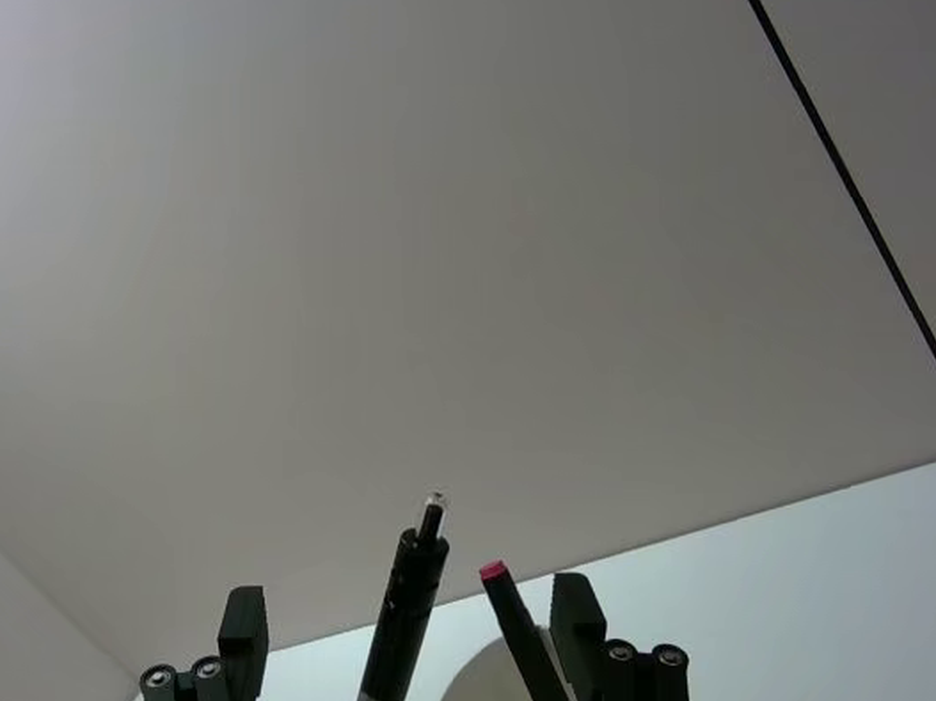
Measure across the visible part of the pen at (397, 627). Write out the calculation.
Physical span ≈ 1.2 cm
Endpoints: (377, 622), (424, 635)
Span in pixels = √((424 − 377)² + (635 − 622)²) = 49 px
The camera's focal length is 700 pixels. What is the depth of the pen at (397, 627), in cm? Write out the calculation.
Depth = focal length × physical span ÷ span in pixels = 700 × 1.2 ÷ 49 = 17.1 cm
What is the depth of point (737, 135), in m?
0.39
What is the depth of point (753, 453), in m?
0.49
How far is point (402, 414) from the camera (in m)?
0.58
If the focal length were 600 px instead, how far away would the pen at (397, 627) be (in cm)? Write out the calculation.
Depth = focal length × physical span ÷ span in pixels = 600 × 1.2 ÷ 49 = 14.7 cm
